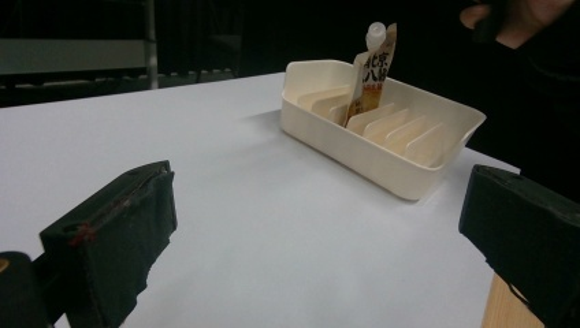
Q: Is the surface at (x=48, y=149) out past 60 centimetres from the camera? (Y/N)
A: N
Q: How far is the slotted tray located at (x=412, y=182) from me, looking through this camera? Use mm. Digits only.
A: 316
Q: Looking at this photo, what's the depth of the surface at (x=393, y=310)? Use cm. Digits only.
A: 21.3
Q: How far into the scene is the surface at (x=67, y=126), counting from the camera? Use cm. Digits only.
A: 33.8
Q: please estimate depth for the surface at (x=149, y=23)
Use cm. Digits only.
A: 161.8
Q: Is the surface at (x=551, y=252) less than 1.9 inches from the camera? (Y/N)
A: N
